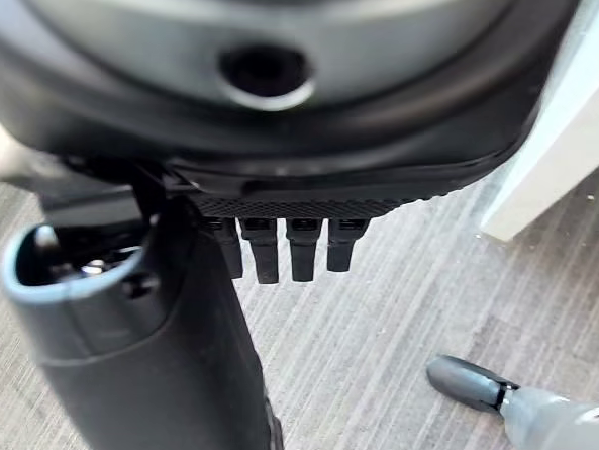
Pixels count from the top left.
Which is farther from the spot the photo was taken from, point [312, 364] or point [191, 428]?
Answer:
point [312, 364]
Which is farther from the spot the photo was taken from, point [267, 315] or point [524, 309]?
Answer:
point [267, 315]
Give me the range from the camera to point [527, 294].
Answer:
555 mm
